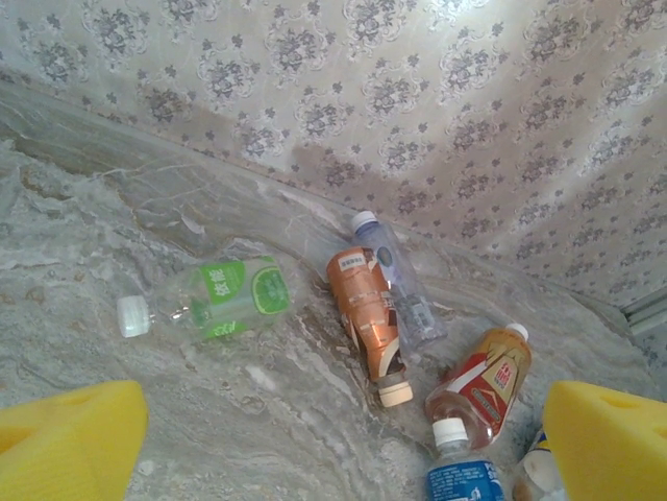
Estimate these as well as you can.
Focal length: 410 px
Suppose the pale bottle at (396, 287) slid a tiny bit left within the picture. Would its on-screen distance from the green-labelled bottle at (214, 300) grow?
a. yes b. no
b
If the image were mistakenly rotated a full 360 degrees, which side of centre would the red-and-orange bottle at (485, 381) land on, right or left?
a. left b. right
b
Which direction, right or left as seen in the image, should the green-labelled bottle at (214, 300) be nudged to get it closer to the red-and-orange bottle at (485, 381)?
a. left b. right
b
